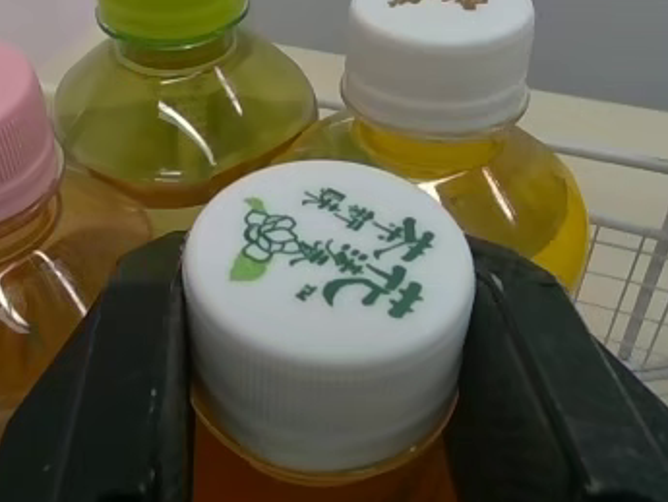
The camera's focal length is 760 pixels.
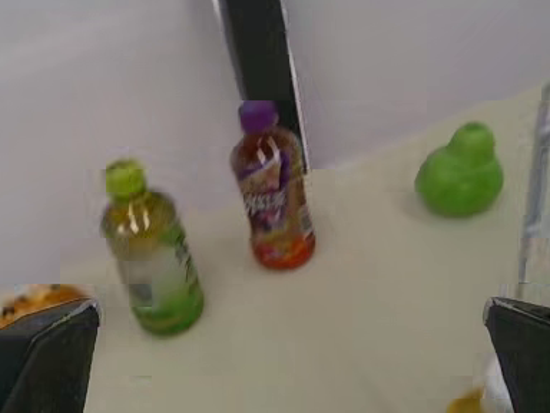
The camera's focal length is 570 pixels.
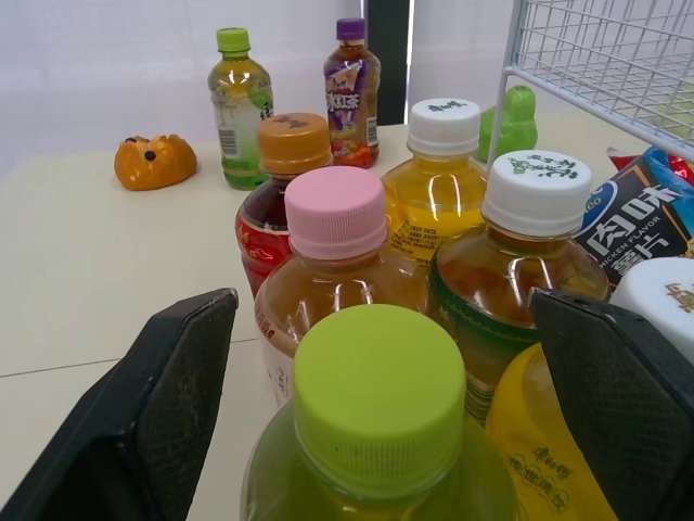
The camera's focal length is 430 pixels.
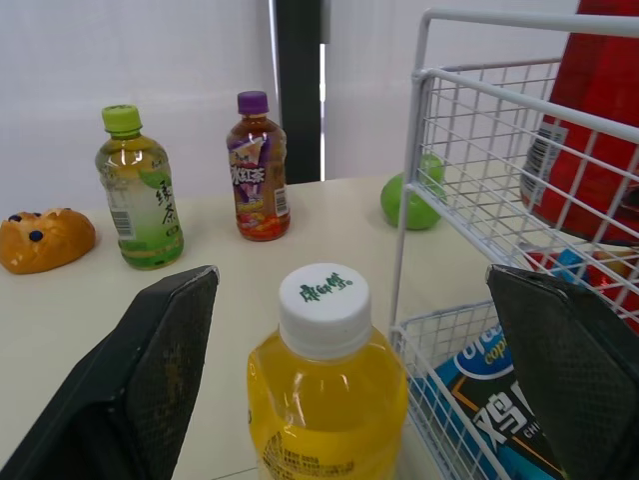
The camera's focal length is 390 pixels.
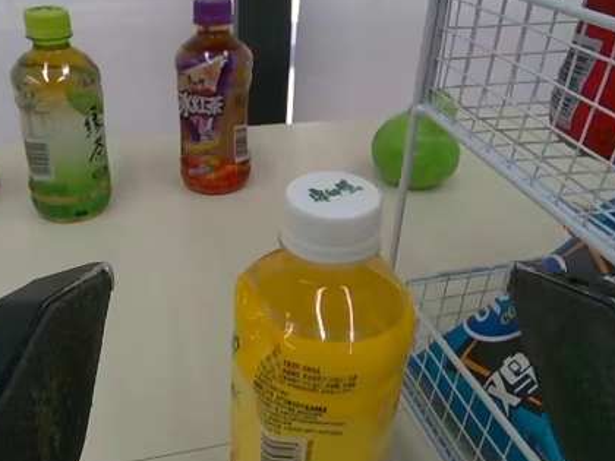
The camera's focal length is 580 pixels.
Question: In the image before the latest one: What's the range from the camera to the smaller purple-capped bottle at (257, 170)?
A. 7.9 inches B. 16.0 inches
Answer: B

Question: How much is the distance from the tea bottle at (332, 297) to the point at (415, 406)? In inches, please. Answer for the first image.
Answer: 0.5 inches

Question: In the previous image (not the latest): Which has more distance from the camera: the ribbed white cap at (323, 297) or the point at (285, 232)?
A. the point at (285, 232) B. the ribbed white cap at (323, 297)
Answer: A

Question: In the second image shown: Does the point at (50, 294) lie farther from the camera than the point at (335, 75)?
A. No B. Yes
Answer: A

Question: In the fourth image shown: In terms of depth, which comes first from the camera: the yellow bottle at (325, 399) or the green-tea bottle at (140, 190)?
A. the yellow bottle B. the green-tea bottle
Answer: A

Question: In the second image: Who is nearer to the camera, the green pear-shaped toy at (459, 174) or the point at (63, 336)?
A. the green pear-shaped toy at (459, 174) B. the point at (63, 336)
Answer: B

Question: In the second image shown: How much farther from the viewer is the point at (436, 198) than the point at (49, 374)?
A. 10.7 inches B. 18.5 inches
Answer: B

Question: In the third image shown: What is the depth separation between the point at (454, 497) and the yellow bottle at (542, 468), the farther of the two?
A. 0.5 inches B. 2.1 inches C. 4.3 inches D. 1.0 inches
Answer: D

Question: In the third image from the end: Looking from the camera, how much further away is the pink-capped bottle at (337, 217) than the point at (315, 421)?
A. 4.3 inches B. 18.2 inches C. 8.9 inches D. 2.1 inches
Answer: D

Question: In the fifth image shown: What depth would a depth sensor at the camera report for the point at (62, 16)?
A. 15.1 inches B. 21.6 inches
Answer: A

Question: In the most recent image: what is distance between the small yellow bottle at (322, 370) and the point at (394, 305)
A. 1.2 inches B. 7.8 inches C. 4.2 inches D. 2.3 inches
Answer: A

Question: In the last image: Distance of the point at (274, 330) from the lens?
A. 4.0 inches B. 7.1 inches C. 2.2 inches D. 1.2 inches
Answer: B

